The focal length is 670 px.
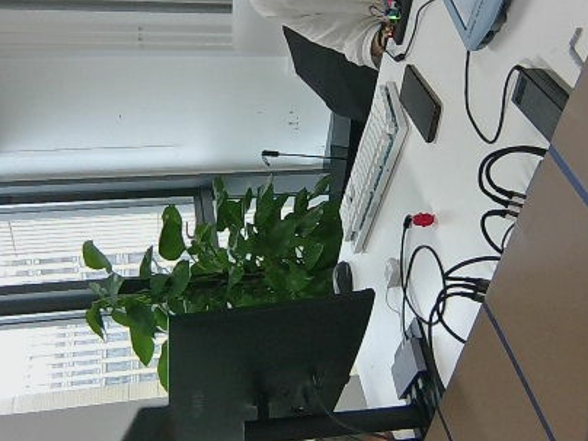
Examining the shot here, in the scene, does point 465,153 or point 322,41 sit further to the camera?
point 322,41

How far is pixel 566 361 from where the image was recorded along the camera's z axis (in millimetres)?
665

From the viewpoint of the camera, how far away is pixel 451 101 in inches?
40.86

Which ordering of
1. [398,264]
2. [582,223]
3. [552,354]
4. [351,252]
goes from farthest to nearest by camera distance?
[351,252] > [398,264] > [552,354] > [582,223]

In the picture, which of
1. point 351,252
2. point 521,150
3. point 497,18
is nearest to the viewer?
point 521,150

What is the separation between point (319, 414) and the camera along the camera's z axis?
119.9 centimetres

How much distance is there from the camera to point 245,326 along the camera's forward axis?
40.40 inches

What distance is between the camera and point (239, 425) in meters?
1.253

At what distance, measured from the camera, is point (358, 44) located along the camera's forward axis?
165.4 cm

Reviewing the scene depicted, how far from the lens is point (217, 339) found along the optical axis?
40.81 inches

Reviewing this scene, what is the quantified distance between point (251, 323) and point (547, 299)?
47.3cm

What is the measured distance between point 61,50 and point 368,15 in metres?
2.334

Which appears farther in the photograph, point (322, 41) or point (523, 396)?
point (322, 41)

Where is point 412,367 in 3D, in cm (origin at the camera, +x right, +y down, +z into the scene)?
(21.2, 26.1, 121.3)

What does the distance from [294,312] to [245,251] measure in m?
2.079

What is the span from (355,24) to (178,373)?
0.973m

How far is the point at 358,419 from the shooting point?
3.858ft

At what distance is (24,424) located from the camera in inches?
104.92

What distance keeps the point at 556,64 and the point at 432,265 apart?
1.563ft

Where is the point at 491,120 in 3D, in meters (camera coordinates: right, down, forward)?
(0.275, -0.140, 0.919)

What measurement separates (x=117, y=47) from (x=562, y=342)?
3.236 metres

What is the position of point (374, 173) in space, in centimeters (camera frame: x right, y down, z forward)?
(16.2, -9.3, 134.1)

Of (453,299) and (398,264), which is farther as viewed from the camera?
(398,264)
